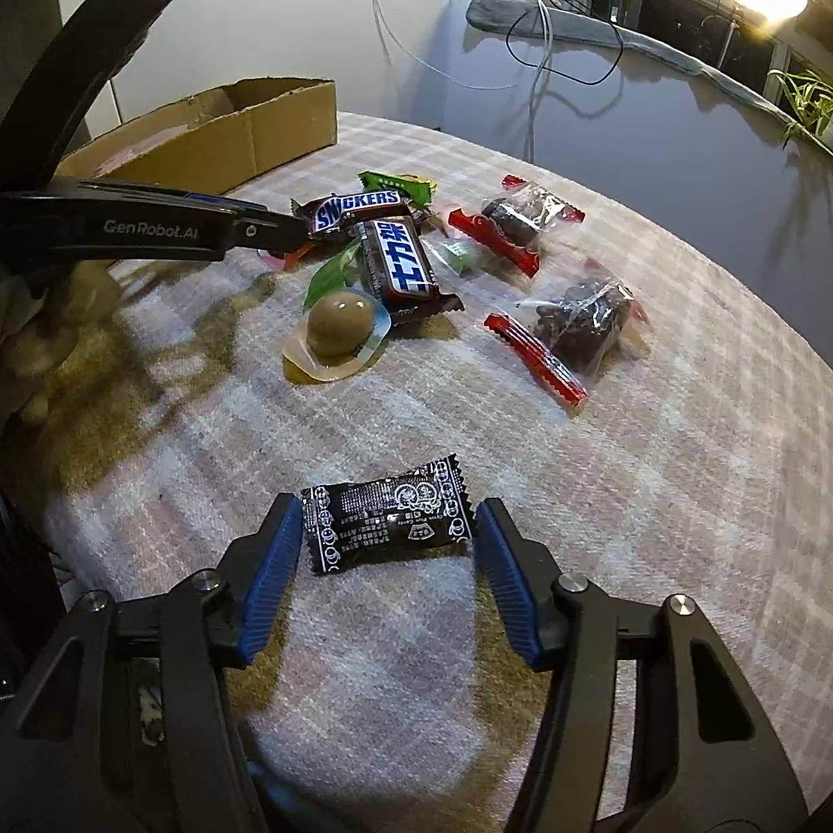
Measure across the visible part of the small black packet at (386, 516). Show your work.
True size ≈ 2.2 cm
Endpoints: (378, 480), (394, 548)
Apparent size = √((394 - 378)² + (548 - 480)²) = 70 px
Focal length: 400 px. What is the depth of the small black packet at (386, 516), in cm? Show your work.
Depth = focal length × true size / apparent size = 400 × 2.2 / 70 = 12.6 cm
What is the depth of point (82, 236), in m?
0.080
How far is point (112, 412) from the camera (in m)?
0.141
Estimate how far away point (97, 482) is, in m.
0.124
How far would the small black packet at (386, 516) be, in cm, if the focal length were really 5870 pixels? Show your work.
Depth = focal length × true size / apparent size = 5870 × 2.2 / 70 = 184.5 cm
